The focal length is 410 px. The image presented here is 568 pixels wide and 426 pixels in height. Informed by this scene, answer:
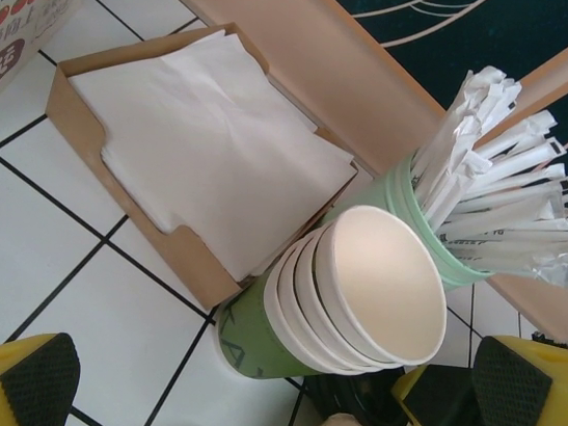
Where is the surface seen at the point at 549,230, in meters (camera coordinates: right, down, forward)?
(0.160, 0.010, 0.251)

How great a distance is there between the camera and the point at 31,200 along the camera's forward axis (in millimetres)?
282

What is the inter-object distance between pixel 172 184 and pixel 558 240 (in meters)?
0.260

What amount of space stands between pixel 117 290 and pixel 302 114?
12.57 inches

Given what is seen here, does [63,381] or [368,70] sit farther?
[368,70]

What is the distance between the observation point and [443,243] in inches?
11.73

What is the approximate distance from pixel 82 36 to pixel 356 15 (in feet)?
0.953

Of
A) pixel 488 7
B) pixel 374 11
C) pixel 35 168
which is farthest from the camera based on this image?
pixel 374 11

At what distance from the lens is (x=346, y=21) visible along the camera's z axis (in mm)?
468

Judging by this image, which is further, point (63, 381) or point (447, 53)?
point (447, 53)

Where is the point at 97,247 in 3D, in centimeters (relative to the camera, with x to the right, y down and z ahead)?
(-13.6, 2.5, 29.4)

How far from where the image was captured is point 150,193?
0.301 meters

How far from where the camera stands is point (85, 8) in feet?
1.269

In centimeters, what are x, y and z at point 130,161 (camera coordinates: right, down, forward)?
(-11.4, -3.8, 30.1)

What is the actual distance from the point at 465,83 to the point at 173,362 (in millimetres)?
273

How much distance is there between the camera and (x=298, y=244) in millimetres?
252

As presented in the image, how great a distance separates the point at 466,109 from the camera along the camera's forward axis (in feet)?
0.830

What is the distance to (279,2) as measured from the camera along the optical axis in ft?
1.562

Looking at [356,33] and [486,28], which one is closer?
[486,28]

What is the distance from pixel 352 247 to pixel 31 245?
0.695 ft

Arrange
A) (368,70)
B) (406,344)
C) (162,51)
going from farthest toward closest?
1. (368,70)
2. (162,51)
3. (406,344)

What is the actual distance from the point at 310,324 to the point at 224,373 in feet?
0.408

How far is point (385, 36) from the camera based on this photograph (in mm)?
465
